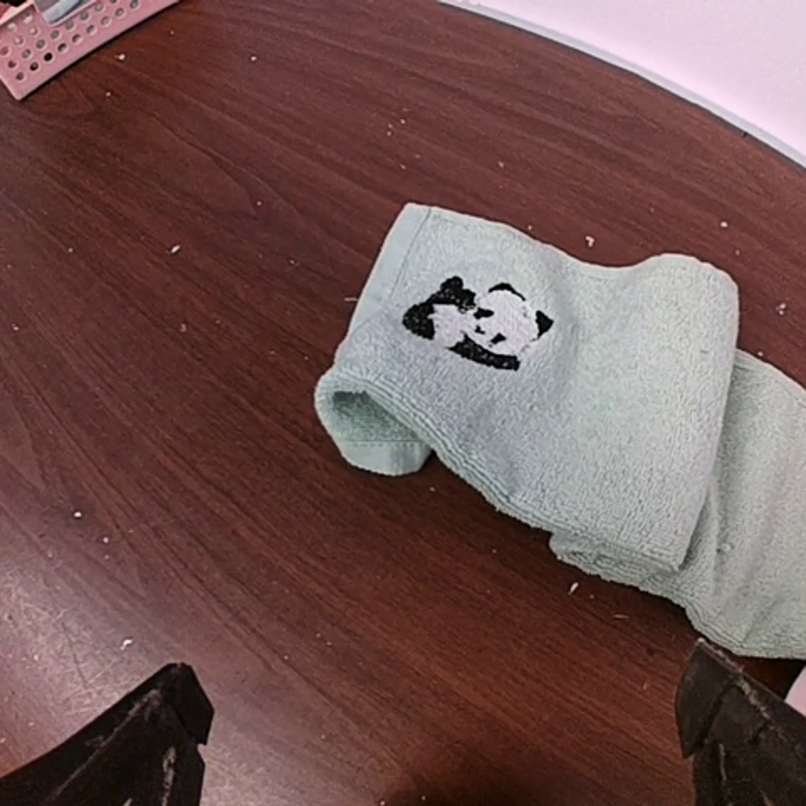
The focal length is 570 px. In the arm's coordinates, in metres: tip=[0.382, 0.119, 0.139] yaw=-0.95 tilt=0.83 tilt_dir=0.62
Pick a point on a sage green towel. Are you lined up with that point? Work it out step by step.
Sage green towel: at (590, 393)
Going straight down, the gripper lands at: (447, 668)
Gap right in the image ≈ 0.062 m
Gap up in the image ≈ 0.108 m
Image right, in the arm's axes = (cos(yaw), sin(yaw)) = (cos(-0.95), sin(-0.95)) = (0.582, -0.813)
Image up, in the arm's axes = (-sin(yaw), cos(yaw)) = (0.813, 0.582)
Move = gap right · image right + gap up · image up = 0.062 · (0.582, -0.813) + 0.108 · (0.813, 0.582) = (0.124, 0.012) m
New position = tip + move = (0.382, 0.119) + (0.124, 0.012) = (0.506, 0.131) m
Length of the move = √(0.124² + 0.012²) = 0.125 m
Lined up (within 0.02 m)? 0.125 ≥ 0.02, so no
